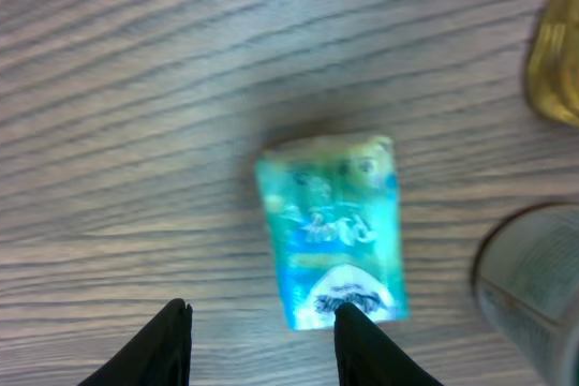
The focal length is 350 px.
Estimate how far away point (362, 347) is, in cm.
7.2
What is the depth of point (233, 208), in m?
0.16
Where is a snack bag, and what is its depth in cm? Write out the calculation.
Position in the image: (326, 177)
Edges: (270, 238), (398, 223)
Span in pixels = √((398 − 270)² + (238 − 223)²) = 129 px
Real span ≈ 4.7 cm
Depth = focal length × real span / span in pixels = 350 × 4.7 / 129 = 12.8 cm
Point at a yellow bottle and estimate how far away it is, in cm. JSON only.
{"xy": [572, 80], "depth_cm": 11.7}
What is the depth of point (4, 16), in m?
0.14
